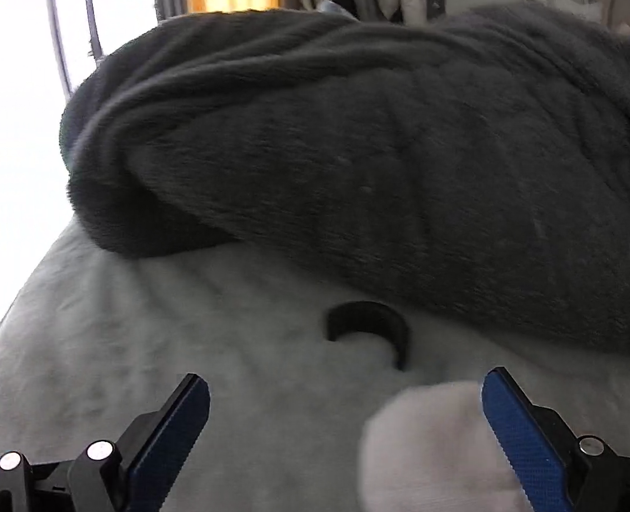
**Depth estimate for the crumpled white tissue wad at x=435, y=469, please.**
95 mm

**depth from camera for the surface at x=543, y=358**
164 mm

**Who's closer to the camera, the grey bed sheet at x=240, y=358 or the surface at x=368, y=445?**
the surface at x=368, y=445

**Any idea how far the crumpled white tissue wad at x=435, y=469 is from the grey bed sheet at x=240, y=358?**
126 mm

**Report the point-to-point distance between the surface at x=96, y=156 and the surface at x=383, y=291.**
211 mm

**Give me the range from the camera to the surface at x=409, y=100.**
189 mm

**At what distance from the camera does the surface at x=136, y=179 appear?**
229 mm

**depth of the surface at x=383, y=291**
198 mm

